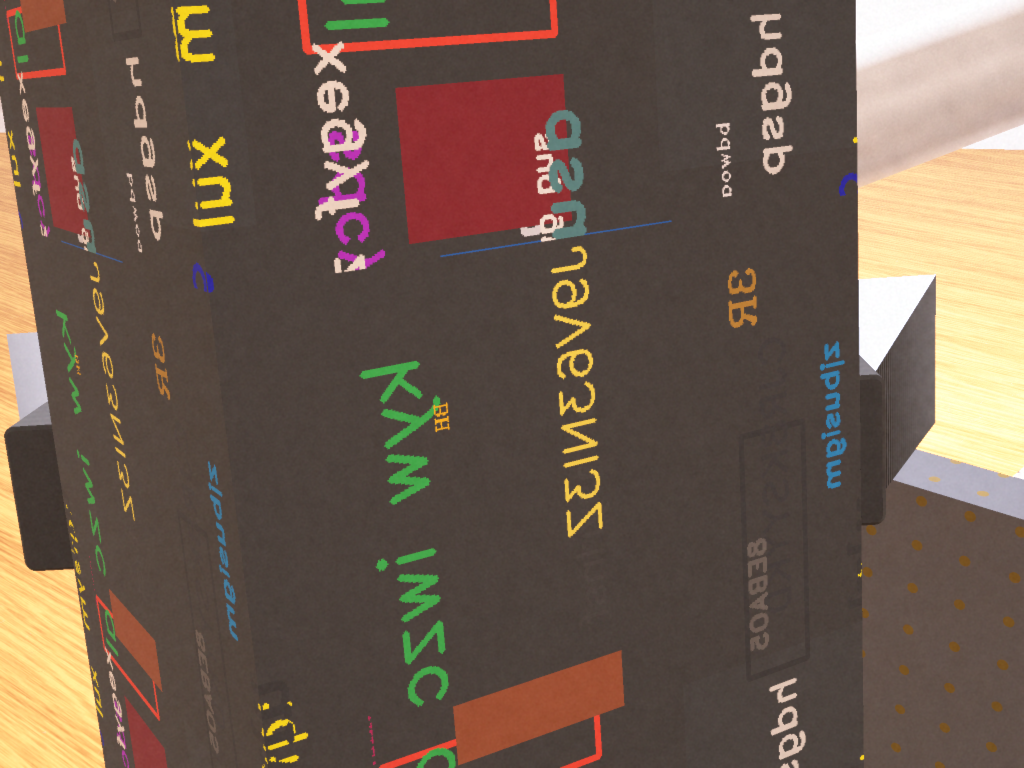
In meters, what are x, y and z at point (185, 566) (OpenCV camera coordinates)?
(-0.030, 0.017, 0.125)

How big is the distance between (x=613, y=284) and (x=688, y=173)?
0.042 ft

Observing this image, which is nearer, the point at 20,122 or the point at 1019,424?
the point at 20,122

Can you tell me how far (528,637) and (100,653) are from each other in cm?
6.8

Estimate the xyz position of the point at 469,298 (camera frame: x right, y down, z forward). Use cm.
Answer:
(-0.4, -0.7, 11.5)

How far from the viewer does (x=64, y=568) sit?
7.08 inches

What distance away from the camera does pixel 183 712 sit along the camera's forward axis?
13.6cm

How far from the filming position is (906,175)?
3757 millimetres

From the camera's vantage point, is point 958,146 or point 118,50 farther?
point 958,146

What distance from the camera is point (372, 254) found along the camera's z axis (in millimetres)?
110

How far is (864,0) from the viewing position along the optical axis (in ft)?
12.822

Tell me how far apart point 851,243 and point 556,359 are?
3.6 centimetres

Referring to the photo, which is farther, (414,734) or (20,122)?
(20,122)

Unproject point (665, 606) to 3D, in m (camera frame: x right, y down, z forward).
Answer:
(0.015, 0.022, 0.133)

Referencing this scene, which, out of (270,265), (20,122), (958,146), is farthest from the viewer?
(958,146)

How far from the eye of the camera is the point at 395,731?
119 mm

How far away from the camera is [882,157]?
0.406m

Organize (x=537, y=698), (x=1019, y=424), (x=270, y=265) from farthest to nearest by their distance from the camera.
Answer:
(x=1019, y=424)
(x=537, y=698)
(x=270, y=265)

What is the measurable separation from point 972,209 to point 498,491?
11.632ft

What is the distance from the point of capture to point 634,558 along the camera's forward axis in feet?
0.425

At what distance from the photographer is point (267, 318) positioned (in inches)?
4.19

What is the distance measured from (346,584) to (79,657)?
5.669 feet

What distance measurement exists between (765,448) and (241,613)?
5.5 centimetres
